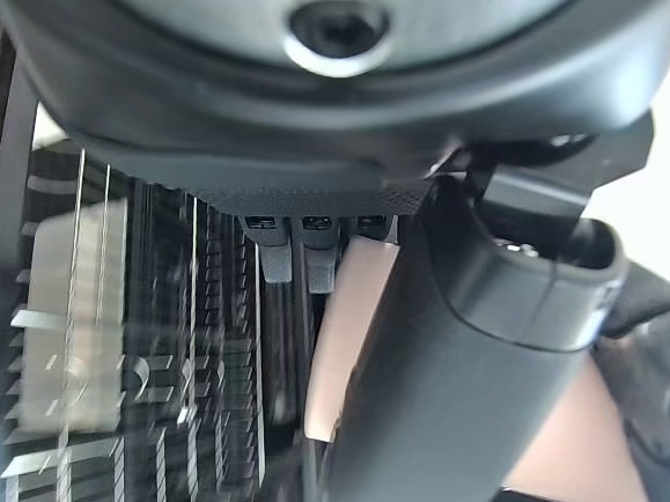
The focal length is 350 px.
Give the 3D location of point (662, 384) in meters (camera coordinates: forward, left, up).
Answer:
(0.091, -0.092, -0.037)

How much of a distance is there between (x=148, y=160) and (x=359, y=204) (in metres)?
0.05

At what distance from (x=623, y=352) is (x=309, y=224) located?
10.5 centimetres

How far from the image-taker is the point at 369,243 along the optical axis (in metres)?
0.12

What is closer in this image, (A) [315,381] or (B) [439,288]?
(B) [439,288]

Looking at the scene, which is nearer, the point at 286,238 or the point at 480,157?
the point at 480,157

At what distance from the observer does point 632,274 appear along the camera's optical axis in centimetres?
9.6

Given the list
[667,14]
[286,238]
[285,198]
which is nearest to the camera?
[667,14]

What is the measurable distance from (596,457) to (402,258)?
0.10m

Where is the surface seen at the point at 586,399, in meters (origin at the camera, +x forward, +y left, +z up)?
(0.101, -0.077, -0.046)

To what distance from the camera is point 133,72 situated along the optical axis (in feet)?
0.14

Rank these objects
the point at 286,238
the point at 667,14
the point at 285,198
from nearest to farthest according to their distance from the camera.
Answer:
the point at 667,14 < the point at 285,198 < the point at 286,238

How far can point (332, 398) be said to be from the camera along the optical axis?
0.10 metres

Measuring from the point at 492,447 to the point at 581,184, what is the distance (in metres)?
0.05

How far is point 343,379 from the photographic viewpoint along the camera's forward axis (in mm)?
105

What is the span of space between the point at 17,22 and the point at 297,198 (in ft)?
0.18

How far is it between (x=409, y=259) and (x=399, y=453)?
38mm

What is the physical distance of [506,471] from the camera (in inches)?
2.54

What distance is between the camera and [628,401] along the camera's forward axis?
0.10 meters

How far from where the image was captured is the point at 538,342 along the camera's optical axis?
0.05m

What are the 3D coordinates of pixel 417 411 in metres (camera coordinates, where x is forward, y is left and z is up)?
(0.061, -0.015, -0.029)

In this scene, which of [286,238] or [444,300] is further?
[286,238]

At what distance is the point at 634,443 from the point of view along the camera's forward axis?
3.81 inches
